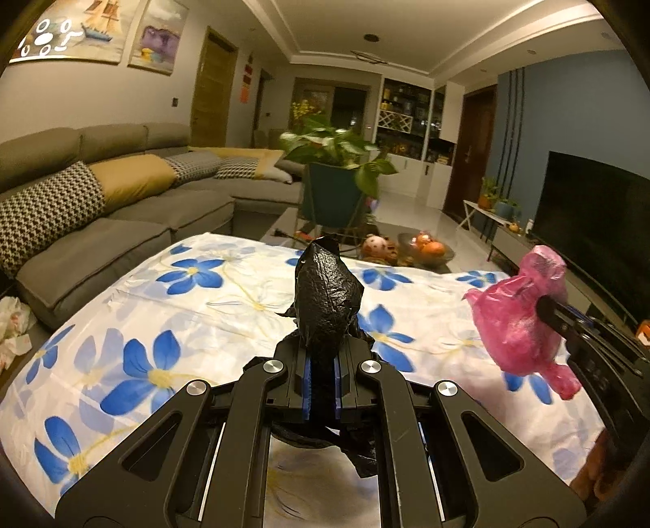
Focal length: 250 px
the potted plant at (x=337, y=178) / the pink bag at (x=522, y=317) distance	481 mm
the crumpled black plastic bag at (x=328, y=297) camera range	93 mm
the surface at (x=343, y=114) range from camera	4351 mm
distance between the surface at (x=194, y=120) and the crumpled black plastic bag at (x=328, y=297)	3034 mm
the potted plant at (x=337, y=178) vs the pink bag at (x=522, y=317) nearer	the pink bag
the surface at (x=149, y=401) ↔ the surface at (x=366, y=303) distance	274 mm
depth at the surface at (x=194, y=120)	2221 mm
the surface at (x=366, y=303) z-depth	322 mm
